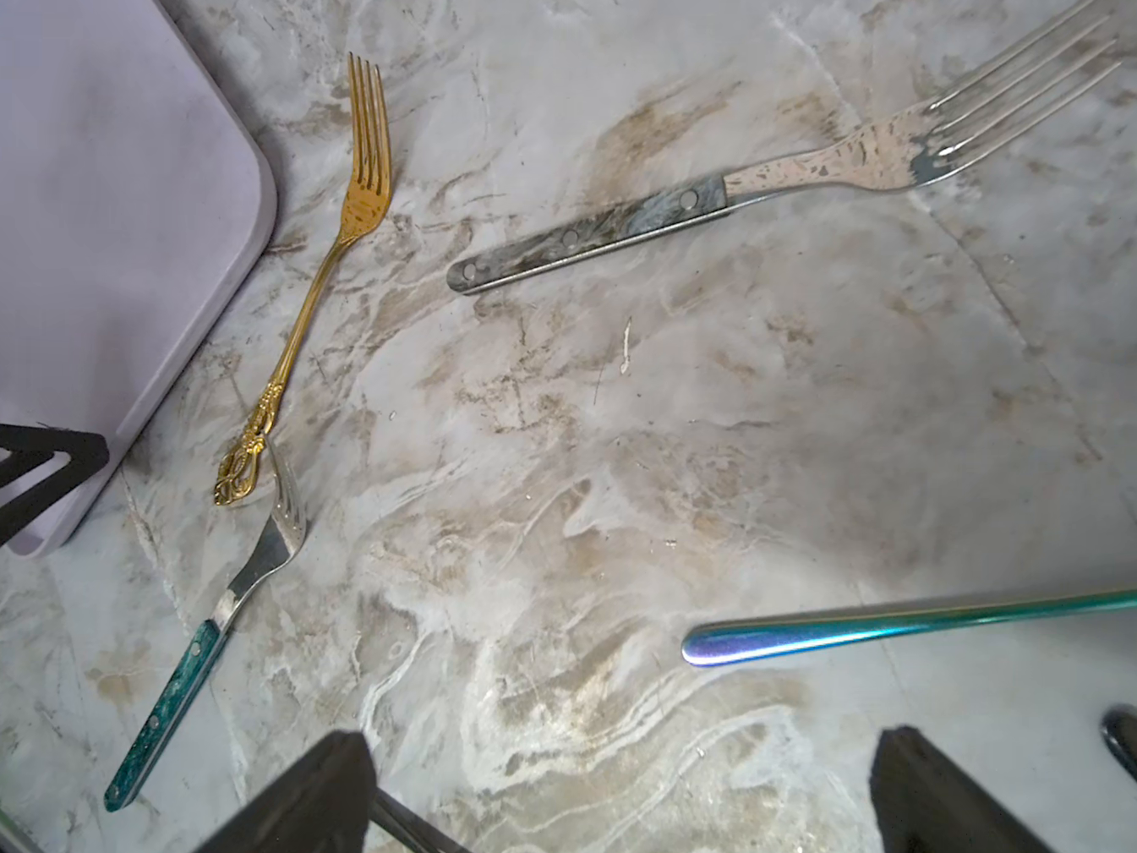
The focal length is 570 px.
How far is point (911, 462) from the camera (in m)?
0.166
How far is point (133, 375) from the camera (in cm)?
31.7
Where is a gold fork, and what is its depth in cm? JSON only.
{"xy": [369, 123], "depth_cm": 26.0}
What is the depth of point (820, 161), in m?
0.183
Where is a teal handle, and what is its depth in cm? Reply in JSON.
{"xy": [189, 675], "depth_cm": 26.9}
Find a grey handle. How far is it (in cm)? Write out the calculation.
Pixel: (691, 203)
Edge pixels: (447, 279), (726, 192)
Size in pixels = √((726 − 447)² + (279 − 192)²) = 292 px
True size ≈ 11.1 cm
Distance from the camera = focal length × true size ÷ size in pixels = 570 × 11.1 ÷ 292 = 21.7 cm
